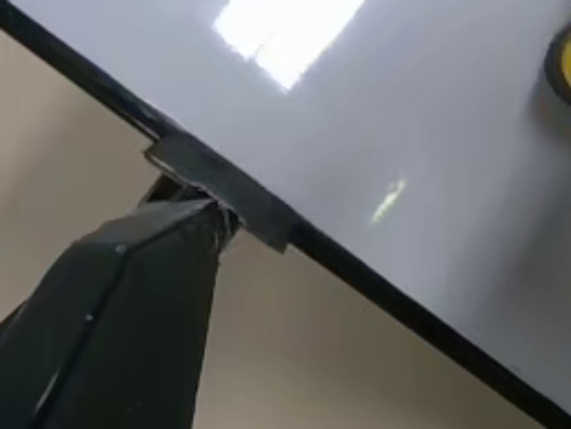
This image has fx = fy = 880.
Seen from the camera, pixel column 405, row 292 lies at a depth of 6.5 inches.
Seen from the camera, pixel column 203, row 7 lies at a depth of 6.3 inches.
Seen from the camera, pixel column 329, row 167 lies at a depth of 6.4 inches.
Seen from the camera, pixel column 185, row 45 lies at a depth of 6.3 inches.
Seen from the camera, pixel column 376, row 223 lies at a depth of 6.5 inches.
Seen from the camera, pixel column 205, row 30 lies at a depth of 6.3 inches.
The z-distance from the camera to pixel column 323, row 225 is 6.4 inches.
